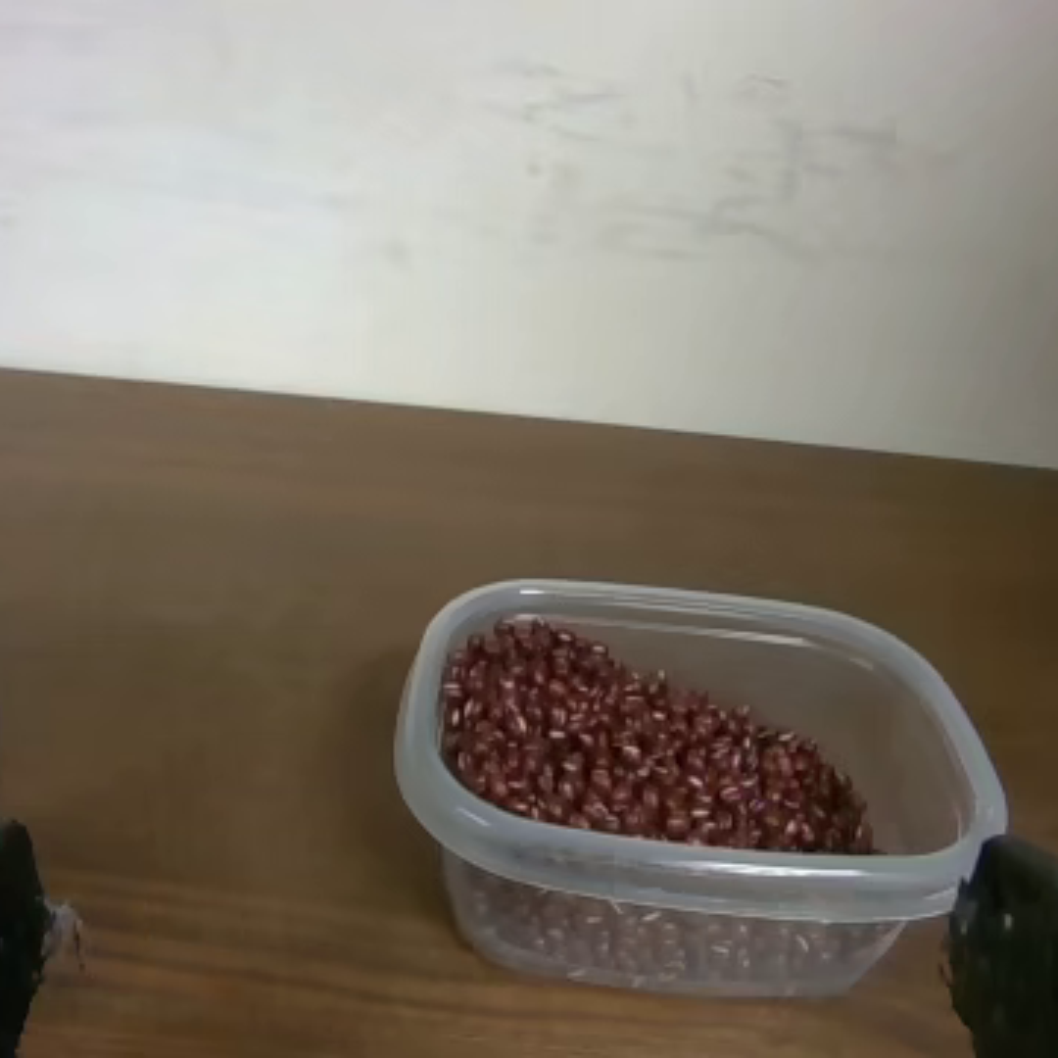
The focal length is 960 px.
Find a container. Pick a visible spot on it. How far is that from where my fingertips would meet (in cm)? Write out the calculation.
Where the fingertips would meet: pixel (509, 876), depth ≈ 9.5 cm
Container: pixel (601, 909), depth ≈ 24.4 cm
Forward = object depth − fingertip depth = 24.4 − 9.5 = 14.9 cm
Right of the fingertips ≈ 2.3 cm
Down from the fingertips ≈ 6.3 cm
Total distance = √(forward² + right² + down²) = √(14.9² + 2.3² + 6.3²) = 16.3 cm
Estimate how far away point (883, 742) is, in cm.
29.9
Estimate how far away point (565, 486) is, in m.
0.55
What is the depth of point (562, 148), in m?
0.55
